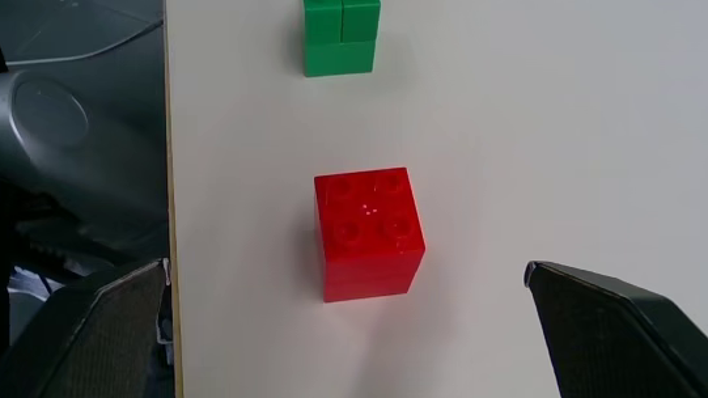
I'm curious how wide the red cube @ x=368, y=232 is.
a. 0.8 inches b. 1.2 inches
b.
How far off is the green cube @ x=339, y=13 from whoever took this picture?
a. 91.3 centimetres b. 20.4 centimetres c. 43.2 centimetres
b.
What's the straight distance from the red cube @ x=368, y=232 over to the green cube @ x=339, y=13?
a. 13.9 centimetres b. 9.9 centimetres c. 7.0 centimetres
b.
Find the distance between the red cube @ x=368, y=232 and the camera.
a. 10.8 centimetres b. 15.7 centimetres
b.
